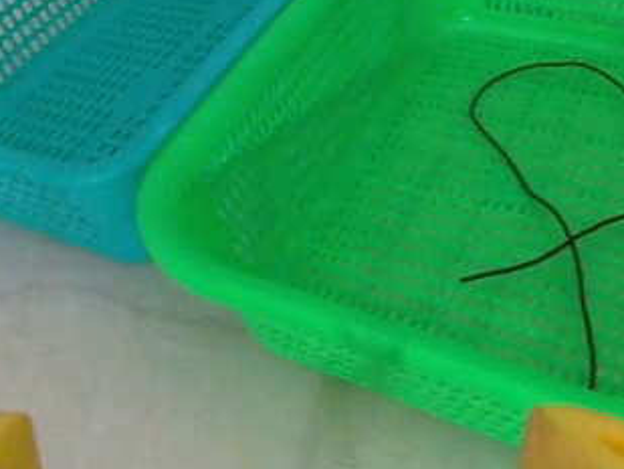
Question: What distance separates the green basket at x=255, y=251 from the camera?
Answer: 16.4 in from the camera.

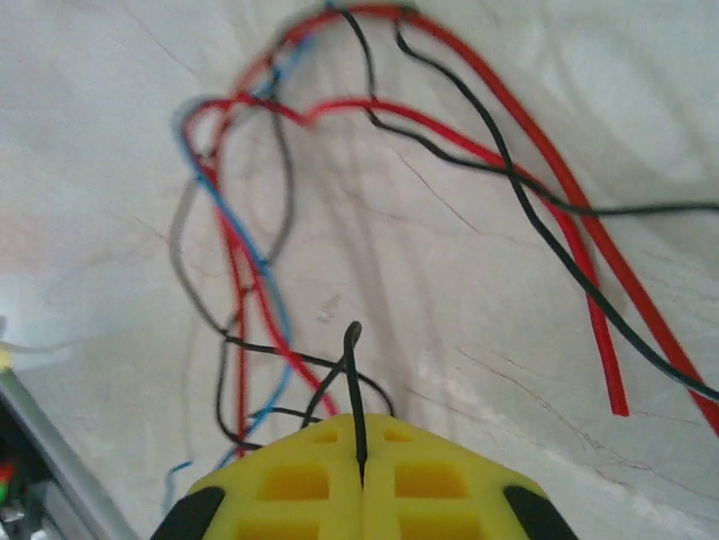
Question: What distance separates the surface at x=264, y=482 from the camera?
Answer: 2.7 in from the camera.

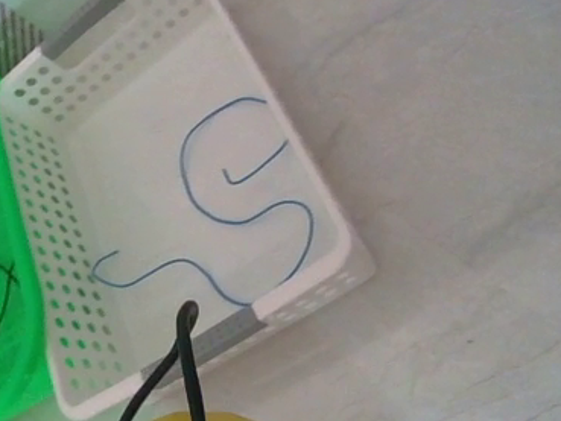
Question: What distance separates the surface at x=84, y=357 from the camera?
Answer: 15.3 in from the camera.

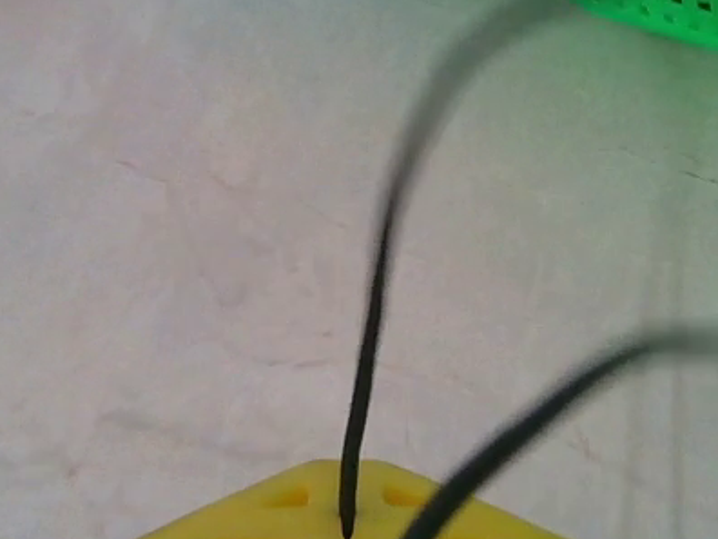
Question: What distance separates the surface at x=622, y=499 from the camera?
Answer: 6.5 in from the camera.

